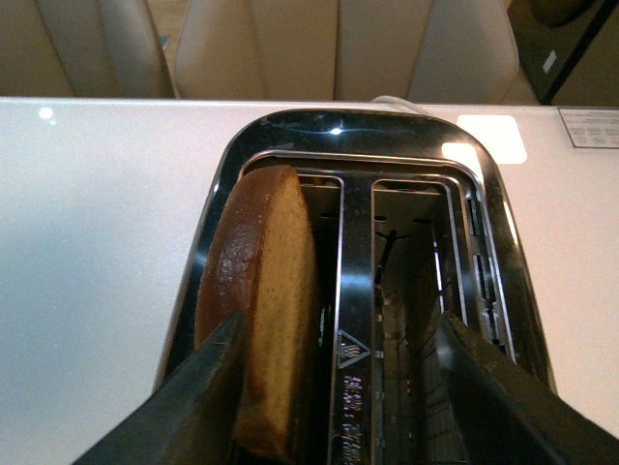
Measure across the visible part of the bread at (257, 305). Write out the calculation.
True size ~ 10.3 cm
Opposite edges: (240, 446), (275, 167)
Size in the image = sqrt((275 - 240)**2 + (446 - 167)**2) = 281 px
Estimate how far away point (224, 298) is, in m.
0.12
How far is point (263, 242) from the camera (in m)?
0.13
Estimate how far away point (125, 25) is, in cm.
56.0
